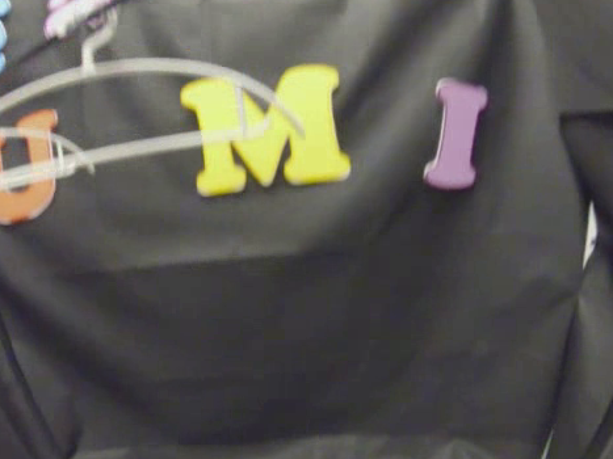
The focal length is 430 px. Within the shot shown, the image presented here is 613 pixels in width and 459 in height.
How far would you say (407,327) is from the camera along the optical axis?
3.444 feet

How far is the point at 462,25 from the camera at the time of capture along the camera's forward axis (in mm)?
890

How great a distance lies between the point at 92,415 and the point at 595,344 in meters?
1.430

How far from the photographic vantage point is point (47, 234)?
0.920 m

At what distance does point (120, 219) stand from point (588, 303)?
1.174 metres

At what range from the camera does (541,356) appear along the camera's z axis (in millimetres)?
979

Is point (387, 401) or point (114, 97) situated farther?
point (387, 401)

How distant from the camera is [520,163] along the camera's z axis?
0.933 meters

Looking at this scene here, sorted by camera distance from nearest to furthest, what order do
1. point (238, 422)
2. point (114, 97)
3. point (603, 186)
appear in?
point (603, 186) < point (114, 97) < point (238, 422)

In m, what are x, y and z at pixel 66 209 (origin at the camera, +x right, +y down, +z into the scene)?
(-0.580, -0.084, 0.916)

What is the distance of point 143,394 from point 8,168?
2.627 feet

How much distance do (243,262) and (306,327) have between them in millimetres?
247

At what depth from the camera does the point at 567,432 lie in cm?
82.9

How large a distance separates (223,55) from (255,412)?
3.511ft

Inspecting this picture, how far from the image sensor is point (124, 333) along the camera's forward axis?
0.977m

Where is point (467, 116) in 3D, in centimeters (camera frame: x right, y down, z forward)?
(38.1, -32.2, 92.2)

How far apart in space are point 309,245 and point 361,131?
32.2 centimetres

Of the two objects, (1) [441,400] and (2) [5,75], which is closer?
(2) [5,75]

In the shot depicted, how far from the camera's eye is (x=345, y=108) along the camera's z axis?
3.026 feet

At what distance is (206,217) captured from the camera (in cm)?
94.3

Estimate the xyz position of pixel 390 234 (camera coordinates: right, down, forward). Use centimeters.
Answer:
(19.8, 0.8, 98.3)

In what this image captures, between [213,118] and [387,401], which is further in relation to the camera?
[387,401]

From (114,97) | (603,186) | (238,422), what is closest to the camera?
(603,186)
